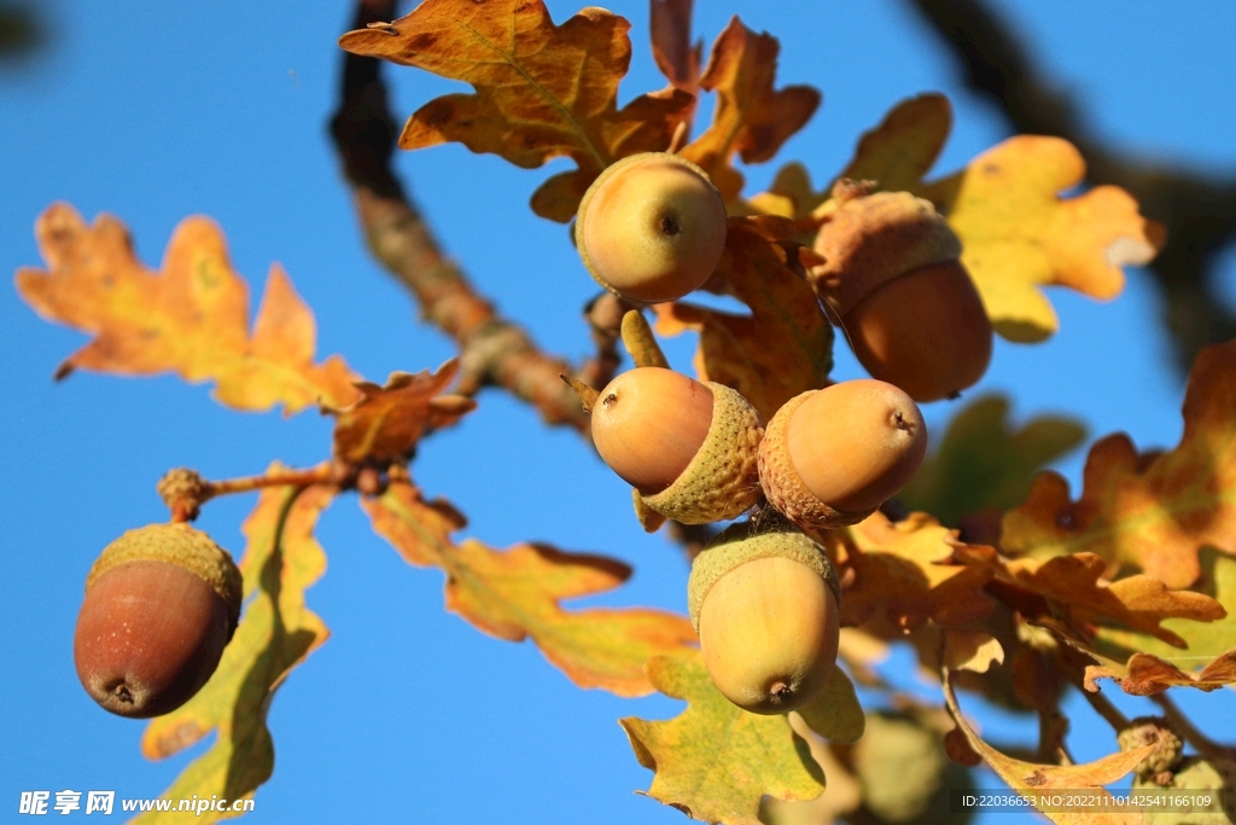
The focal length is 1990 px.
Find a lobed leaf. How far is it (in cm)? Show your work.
Pixel: (1013, 215)
Opposite edges: (872, 132), (1121, 279)
Span in pixels = √((1121 − 872)² + (279 − 132)²) = 289 px
Real span ≈ 3.5 cm
Distance from the camera = focal length × real span ÷ span in pixels = 1990 × 3.5 ÷ 289 = 24.1 cm
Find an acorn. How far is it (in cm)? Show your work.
Pixel: (904, 295)
Opposite edges: (844, 191), (958, 391)
Span in pixels = √((958 − 844)² + (391 − 191)²) = 230 px
Real span ≈ 2.4 cm
Distance from the camera = focal length × real span ÷ span in pixels = 1990 × 2.4 ÷ 230 = 20.8 cm
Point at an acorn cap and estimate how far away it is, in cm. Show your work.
Pixel: (179, 556)
Opposite edges: (114, 540), (243, 580)
Span in pixels = √((243 − 114)² + (580 − 540)²) = 135 px
Real span ≈ 1.4 cm
Distance from the camera = focal length × real span ÷ span in pixels = 1990 × 1.4 ÷ 135 = 20.6 cm
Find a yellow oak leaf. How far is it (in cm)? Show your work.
Pixel: (178, 314)
Opposite edges: (40, 250), (356, 394)
Span in pixels = √((356 − 40)² + (394 − 250)²) = 347 px
Real span ≈ 4.5 cm
Distance from the camera = focal length × real span ÷ span in pixels = 1990 × 4.5 ÷ 347 = 25.8 cm
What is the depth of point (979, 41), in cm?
29.0
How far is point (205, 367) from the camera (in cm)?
25.4
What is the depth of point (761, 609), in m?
0.180
